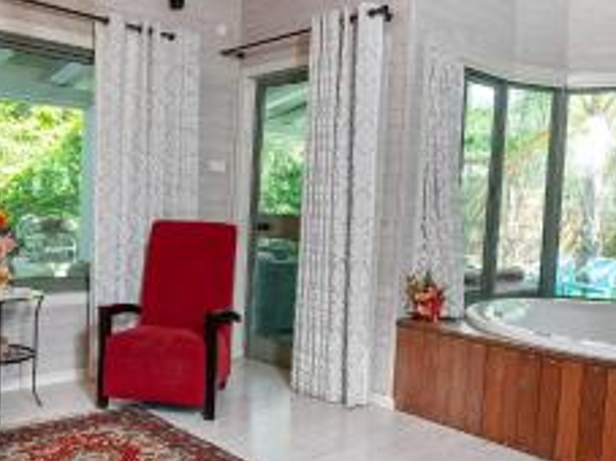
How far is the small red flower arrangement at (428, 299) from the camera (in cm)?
358.0
